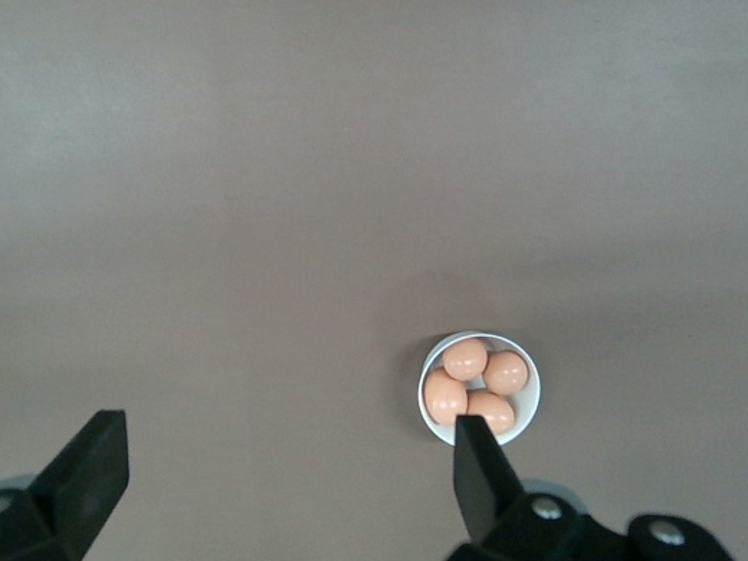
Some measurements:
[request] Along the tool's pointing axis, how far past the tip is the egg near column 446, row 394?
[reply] Roughly 36.0 cm.
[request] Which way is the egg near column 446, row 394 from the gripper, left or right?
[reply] Right.
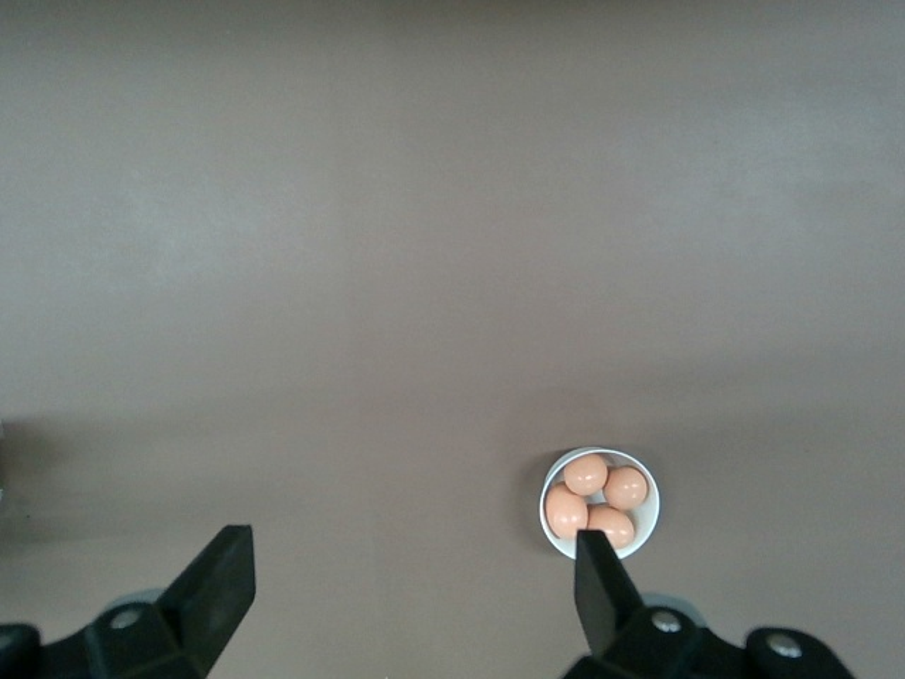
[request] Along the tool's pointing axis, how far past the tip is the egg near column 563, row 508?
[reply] Roughly 36.2 cm.
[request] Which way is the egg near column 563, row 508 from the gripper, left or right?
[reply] Right.
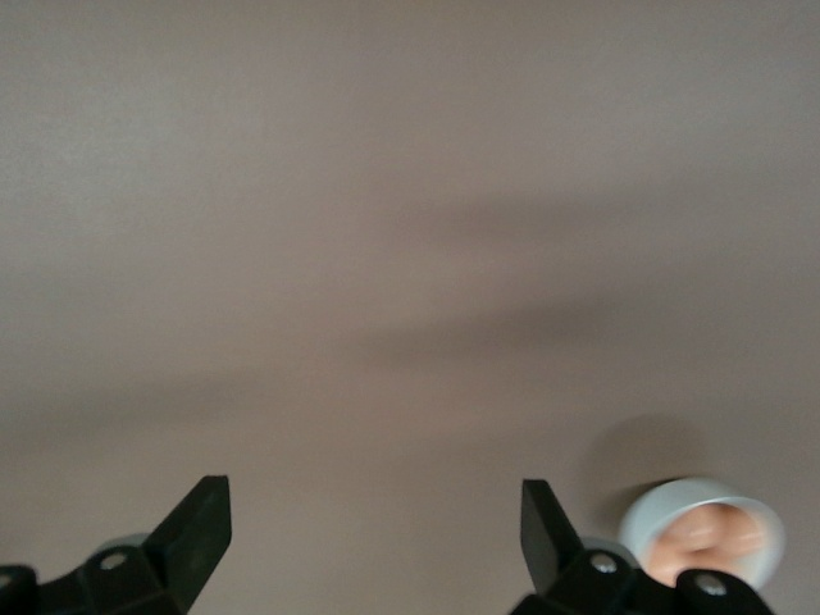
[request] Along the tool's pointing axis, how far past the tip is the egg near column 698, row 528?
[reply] Roughly 21.7 cm.
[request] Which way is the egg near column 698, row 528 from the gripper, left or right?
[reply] Right.
